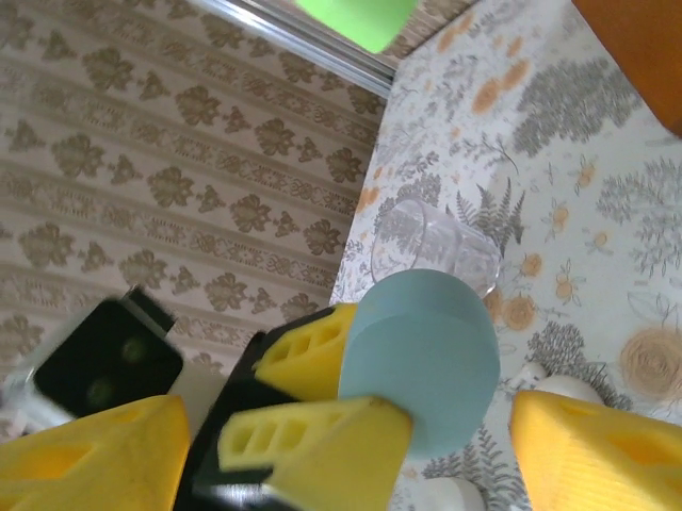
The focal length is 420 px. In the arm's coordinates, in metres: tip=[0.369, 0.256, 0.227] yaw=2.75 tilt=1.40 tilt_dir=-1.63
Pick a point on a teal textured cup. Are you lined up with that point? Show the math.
Teal textured cup: pixel (422, 351)
Going straight down, the gripper lands at: (452, 433)
Offset right in the image ≈ 0.012 m (as if seen from straight overhead; perspective puts the point's pixel left of the landing spot)
Offset up in the image ≈ 0.014 m
Image right, in the arm's axes = (cos(yaw), sin(yaw)) = (cos(2.75), sin(2.75)) = (-0.924, 0.382)
Image up, in the arm's axes = (-sin(yaw), cos(yaw)) = (-0.382, -0.924)
Move = offset right * image right + offset up * image up = 0.012 * (-0.924, 0.382) + 0.014 * (-0.382, -0.924) = (-0.016, -0.008) m
New position = tip + move = (0.369, 0.256) + (-0.016, -0.008) = (0.353, 0.248) m
Length of the move = sqrt((-0.016)^2 + (-0.008)^2) = 0.018 m
Lined up (within 0.02 m)? 0.018 < 0.02, so yes
